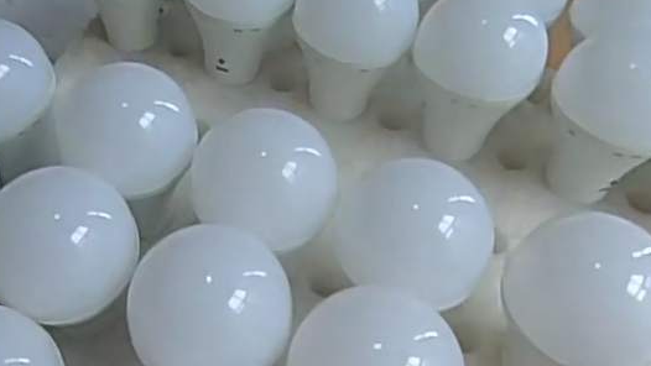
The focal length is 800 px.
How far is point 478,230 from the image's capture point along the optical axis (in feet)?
1.145

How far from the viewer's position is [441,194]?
0.350 m

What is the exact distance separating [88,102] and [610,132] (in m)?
0.255

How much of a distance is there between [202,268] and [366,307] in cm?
6.5

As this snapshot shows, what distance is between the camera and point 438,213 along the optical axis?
0.346 metres

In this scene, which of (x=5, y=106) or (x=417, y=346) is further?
(x=5, y=106)

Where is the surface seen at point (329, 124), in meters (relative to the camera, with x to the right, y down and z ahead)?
(0.002, -0.035, 0.481)

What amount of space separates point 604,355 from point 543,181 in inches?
6.25

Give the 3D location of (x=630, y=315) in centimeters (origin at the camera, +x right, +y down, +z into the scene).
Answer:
(11.6, 5.1, 33.3)

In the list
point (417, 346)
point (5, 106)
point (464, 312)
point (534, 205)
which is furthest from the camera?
point (534, 205)

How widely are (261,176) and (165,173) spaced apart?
0.048 m

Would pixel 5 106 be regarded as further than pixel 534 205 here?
No

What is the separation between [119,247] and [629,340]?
206 mm

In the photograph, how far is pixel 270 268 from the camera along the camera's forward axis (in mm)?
324

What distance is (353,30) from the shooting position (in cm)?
43.2

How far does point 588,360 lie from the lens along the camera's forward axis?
33.4 centimetres

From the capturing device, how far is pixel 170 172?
1.200ft

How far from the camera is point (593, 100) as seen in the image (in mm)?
419

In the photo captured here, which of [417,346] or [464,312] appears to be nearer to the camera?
[417,346]

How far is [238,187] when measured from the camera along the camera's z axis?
0.347 m

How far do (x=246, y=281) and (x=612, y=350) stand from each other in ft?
0.471

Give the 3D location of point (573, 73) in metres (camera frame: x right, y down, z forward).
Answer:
(0.123, -0.056, 0.425)

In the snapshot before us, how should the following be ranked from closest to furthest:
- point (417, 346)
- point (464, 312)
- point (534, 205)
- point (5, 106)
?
point (417, 346), point (5, 106), point (464, 312), point (534, 205)
